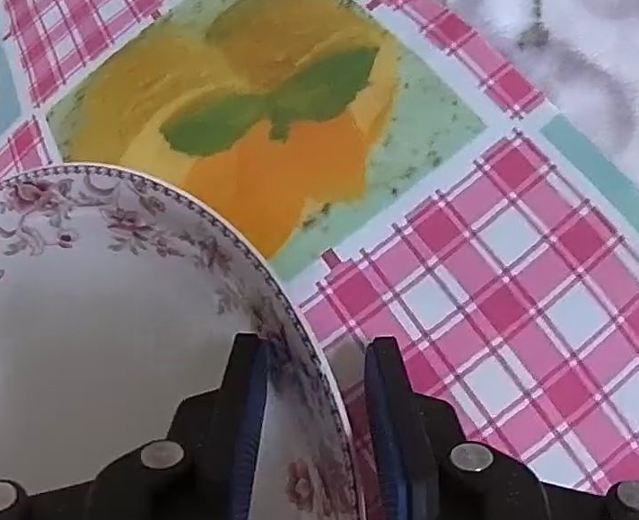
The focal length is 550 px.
Nearer to camera: point 252,66, or point 288,314?
Answer: point 288,314
Camera distance of point 493,316? In mm, please.
Answer: 130 millimetres
What's the depth of point 279,267 in this frame? In mm, please.
Answer: 150 millimetres
If I'm looking through this camera, how far away is point 419,473? In mm, please.
Answer: 78 millimetres
Depth reading at point 54,76? In mm, please.
Answer: 198 millimetres
Give the depth of point 8,215 relative to the camera. In mm, please.
Answer: 152 millimetres
